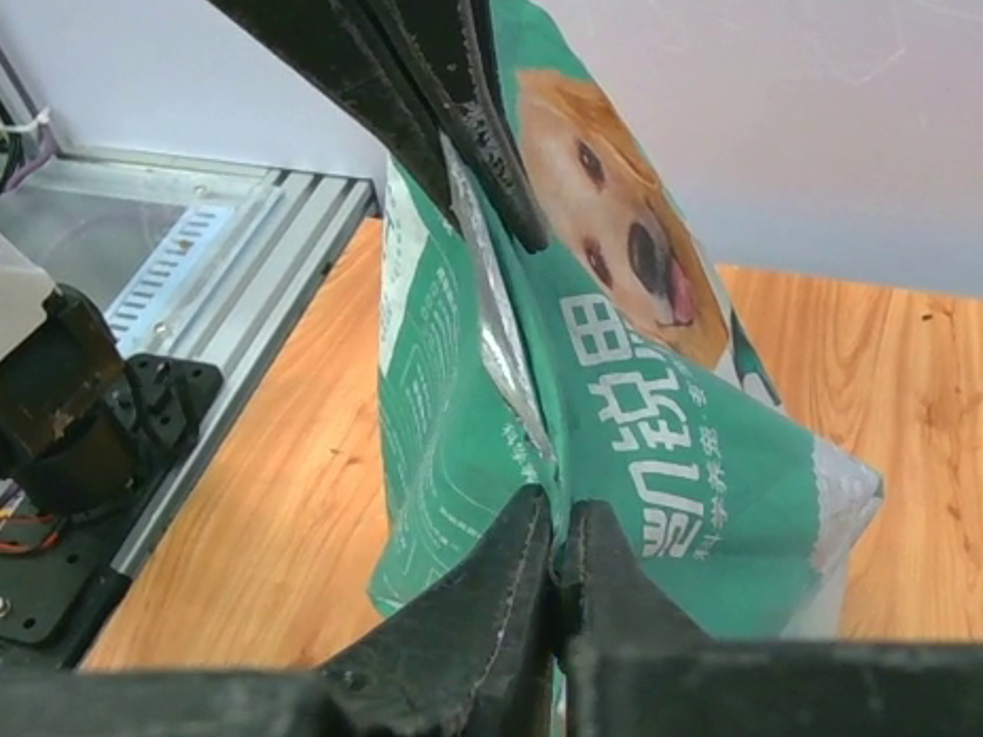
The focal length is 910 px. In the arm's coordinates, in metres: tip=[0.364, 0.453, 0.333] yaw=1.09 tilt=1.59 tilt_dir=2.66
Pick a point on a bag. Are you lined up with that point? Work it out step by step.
Bag: pixel (575, 382)
Where the gripper would land if lowered vertically: below the image
Gap right in the image ≈ 0.000 m
Gap up in the image ≈ 0.034 m
Image right, in the arm's axes = (cos(yaw), sin(yaw)) = (cos(1.09), sin(1.09)) = (0.462, 0.887)
Image up, in the arm's axes = (-sin(yaw), cos(yaw)) = (-0.887, 0.462)
Move = gap right × image right + gap up × image up = 0.000 × (0.462, 0.887) + 0.034 × (-0.887, 0.462) = (-0.030, 0.016) m
Target = tip + move = (0.364, 0.453) + (-0.030, 0.016) = (0.334, 0.469) m
Distance to move = √((-0.030)² + 0.016²) = 0.034 m
Lined up (within 0.02 m)? 0.034 ≥ 0.02, so no
